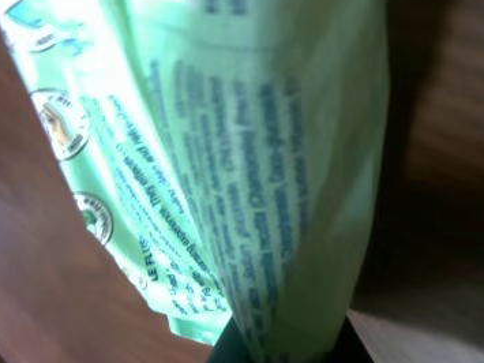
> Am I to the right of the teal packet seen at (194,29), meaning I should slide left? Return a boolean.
True
